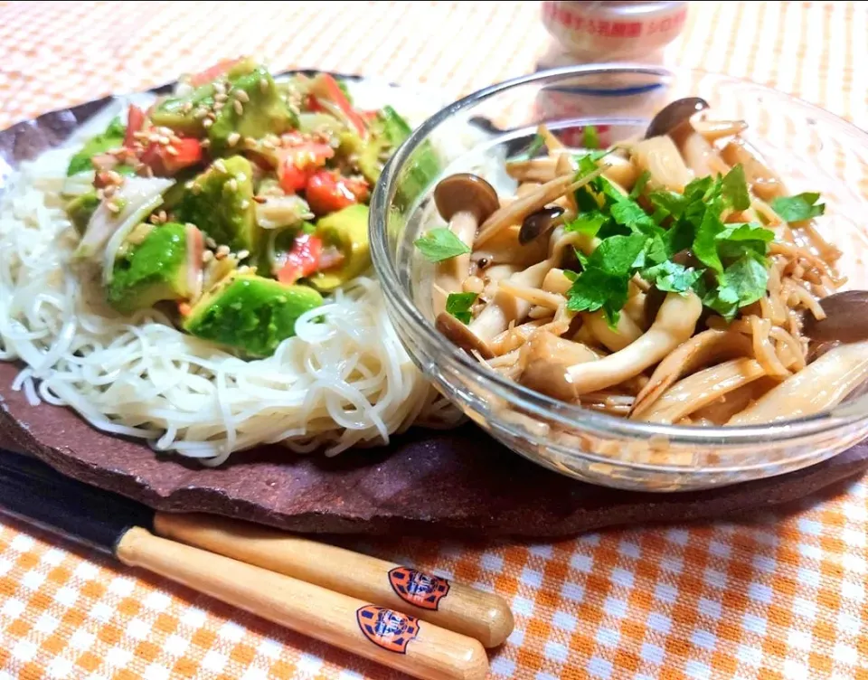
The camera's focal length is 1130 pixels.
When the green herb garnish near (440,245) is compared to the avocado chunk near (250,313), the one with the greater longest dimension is the avocado chunk.
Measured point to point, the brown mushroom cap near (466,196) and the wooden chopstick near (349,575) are ten centimetres apart.
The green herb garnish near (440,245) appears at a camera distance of twenty-eight centimetres.
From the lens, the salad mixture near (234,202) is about thirty centimetres away.
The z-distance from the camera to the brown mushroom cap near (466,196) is twenty-nine centimetres.
